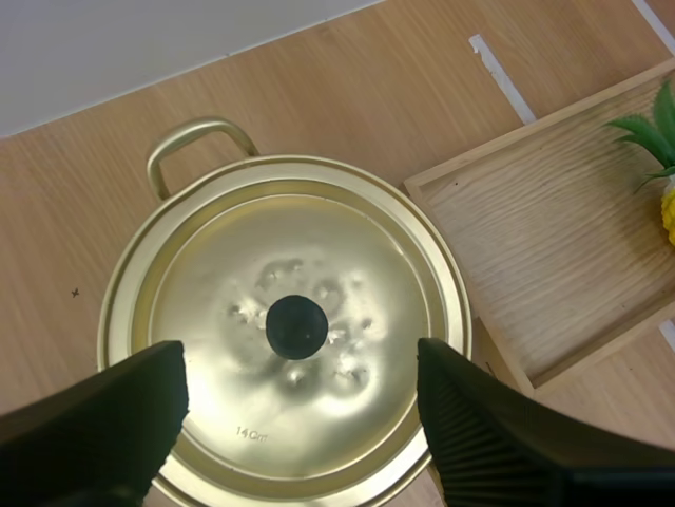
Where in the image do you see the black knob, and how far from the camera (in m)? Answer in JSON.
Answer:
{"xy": [296, 325], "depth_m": 0.167}

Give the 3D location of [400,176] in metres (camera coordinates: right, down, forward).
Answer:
(0.040, -0.054, 0.296)

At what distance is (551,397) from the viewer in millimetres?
269

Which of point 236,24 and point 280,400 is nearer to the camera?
point 280,400

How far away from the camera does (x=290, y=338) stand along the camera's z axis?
0.545 feet

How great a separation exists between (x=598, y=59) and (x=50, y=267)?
0.442 m

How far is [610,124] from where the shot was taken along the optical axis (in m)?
0.282

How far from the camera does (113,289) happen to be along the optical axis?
0.183 meters

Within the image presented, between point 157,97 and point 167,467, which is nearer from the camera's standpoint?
point 167,467

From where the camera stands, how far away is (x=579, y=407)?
0.884ft

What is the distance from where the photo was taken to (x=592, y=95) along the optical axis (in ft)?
1.003

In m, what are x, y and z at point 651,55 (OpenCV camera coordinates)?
(0.263, -0.169, 0.349)

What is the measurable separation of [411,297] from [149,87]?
23.7 cm

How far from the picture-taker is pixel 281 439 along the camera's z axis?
0.594 ft

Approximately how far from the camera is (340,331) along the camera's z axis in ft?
0.625

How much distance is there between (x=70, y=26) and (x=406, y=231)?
11.32 inches

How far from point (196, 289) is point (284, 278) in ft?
0.136

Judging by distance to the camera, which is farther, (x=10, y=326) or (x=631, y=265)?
(x=631, y=265)

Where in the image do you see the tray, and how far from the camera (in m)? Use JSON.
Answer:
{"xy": [548, 233], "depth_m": 0.289}
